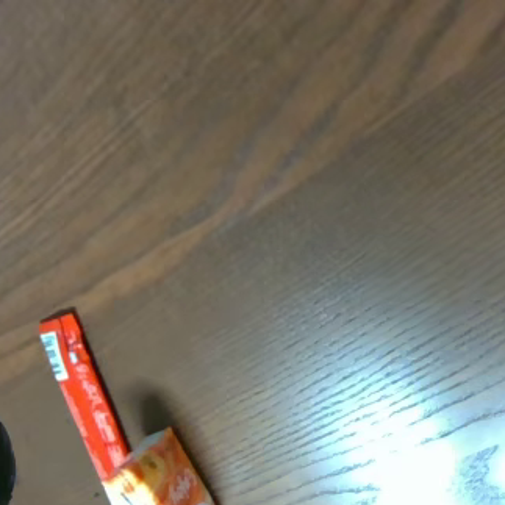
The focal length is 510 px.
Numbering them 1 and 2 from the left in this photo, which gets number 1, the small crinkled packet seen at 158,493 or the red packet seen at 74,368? The red packet
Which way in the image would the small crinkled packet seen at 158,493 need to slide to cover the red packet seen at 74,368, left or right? Left
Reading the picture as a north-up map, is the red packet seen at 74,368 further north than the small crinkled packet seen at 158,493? Yes
